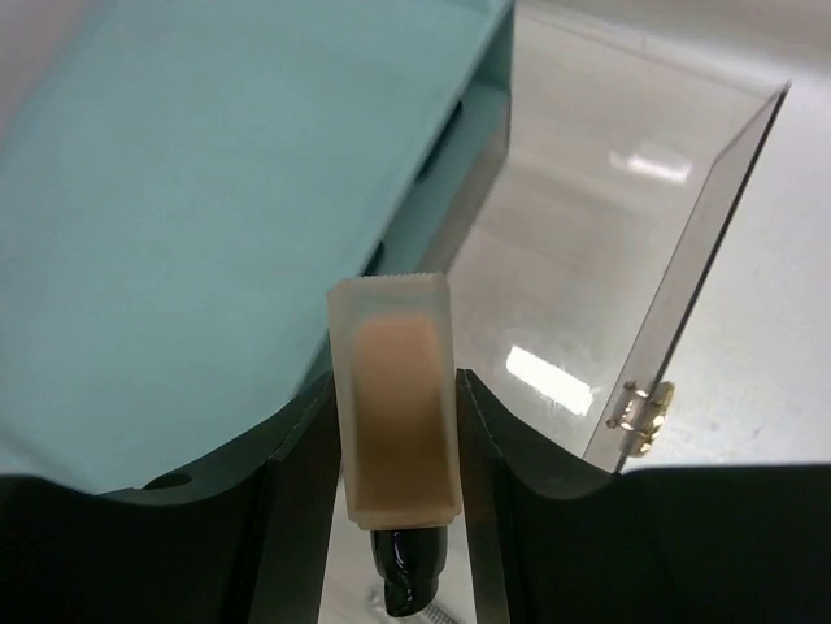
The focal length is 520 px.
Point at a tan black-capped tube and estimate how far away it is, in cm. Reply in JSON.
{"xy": [391, 334], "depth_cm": 13.7}
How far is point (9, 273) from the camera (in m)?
0.264
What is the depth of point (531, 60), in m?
0.437
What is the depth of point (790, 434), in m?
0.338
